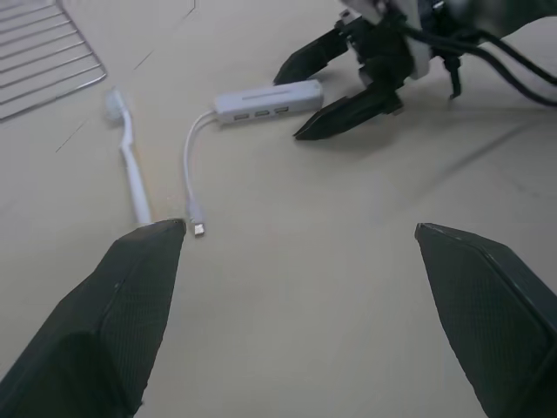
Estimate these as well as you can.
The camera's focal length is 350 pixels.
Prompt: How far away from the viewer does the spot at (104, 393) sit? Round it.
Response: About 6 cm

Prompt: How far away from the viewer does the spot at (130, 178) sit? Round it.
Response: About 28 cm

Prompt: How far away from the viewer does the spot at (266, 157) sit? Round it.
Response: About 29 cm

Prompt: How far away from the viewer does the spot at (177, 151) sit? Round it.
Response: About 30 cm

